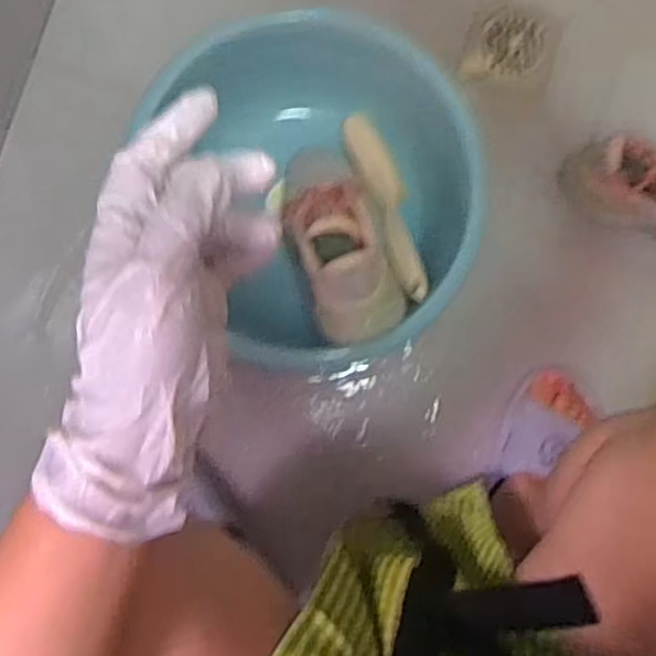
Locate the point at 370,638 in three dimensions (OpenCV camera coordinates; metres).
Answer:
(0.029, 0.208, 0.478)

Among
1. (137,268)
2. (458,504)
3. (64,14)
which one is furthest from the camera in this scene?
(64,14)

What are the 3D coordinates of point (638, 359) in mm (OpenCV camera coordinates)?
(356, 37, 819)

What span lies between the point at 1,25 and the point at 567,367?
28.71 inches

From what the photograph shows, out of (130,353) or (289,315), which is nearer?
(130,353)

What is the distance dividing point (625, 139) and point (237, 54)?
0.395 metres

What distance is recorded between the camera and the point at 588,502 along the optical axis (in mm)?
474

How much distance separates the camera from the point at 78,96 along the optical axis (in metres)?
0.819

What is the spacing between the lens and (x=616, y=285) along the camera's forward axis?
82.2 centimetres

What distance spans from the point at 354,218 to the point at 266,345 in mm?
212

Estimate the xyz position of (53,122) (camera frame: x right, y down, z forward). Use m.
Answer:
(-0.311, -0.232, 0.805)

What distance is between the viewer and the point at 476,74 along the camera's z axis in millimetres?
807

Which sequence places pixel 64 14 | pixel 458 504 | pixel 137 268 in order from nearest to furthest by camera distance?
pixel 137 268 < pixel 458 504 < pixel 64 14

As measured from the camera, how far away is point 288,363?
0.806 m

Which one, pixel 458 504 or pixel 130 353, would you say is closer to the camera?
pixel 130 353

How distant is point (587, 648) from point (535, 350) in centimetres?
45.2

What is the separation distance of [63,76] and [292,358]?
0.409 meters

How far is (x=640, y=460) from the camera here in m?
0.448

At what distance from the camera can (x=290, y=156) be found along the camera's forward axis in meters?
0.766

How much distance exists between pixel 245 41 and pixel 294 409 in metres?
0.394

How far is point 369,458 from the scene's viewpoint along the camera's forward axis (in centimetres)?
83.3

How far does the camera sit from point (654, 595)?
16.87 inches

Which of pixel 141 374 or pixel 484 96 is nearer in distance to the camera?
pixel 141 374
